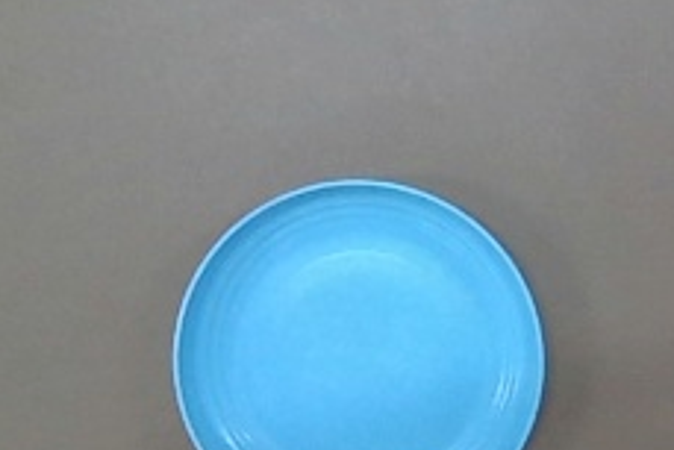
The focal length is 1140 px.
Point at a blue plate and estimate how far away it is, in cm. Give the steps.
Pixel: (357, 357)
Edges: (175, 361), (543, 361)
Size in the image = 543 - 175 = 368 px
Actual size ≈ 19.8 cm
Distance = focal length * actual size / size in the image = 1140 * 19.8 / 368 = 61.3 cm
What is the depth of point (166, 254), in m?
0.626
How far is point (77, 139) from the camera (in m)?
0.618
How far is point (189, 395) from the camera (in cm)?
61.2
